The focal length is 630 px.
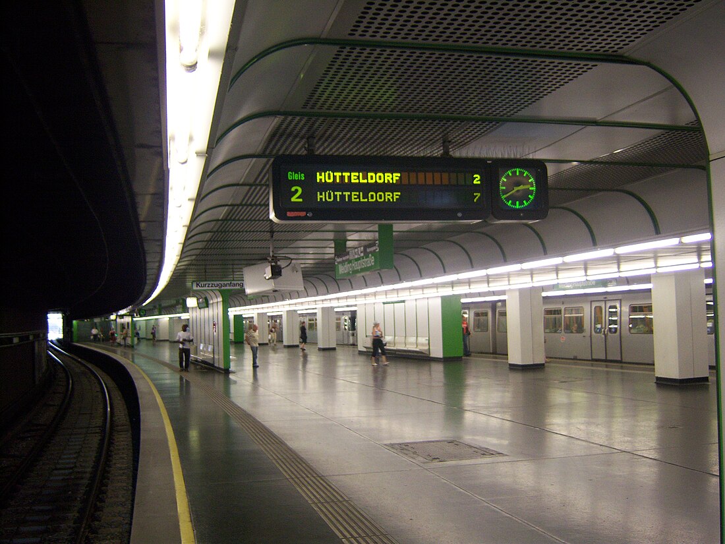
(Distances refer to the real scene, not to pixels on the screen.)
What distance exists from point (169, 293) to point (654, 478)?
27670 millimetres

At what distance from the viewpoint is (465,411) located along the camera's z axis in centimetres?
1098

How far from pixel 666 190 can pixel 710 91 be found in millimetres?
6518

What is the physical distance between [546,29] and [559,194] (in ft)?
22.9

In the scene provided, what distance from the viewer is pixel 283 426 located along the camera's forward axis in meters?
9.76

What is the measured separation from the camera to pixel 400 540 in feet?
15.1

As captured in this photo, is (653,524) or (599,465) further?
(599,465)

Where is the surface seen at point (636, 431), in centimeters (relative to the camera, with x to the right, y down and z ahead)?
(378, 220, 872)

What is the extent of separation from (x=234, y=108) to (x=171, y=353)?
3514cm

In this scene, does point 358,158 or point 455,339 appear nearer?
point 358,158

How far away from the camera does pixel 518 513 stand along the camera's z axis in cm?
520

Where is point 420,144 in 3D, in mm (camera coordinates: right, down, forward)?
(640, -1418, 6996)

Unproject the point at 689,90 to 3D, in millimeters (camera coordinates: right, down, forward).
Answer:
(2054, -1142, 3959)

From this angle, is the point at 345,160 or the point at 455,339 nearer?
the point at 345,160

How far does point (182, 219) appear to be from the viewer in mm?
8258

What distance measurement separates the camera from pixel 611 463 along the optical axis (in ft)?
22.7

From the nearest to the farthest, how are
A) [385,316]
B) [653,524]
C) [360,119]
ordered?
[653,524] < [360,119] < [385,316]

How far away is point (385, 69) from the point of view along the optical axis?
4.74 metres

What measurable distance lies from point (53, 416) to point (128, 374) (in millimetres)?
3489

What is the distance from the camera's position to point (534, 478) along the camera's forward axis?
20.8ft

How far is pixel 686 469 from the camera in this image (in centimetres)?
659

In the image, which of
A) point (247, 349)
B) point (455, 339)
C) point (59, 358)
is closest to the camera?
point (455, 339)

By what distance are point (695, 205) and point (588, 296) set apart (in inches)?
514
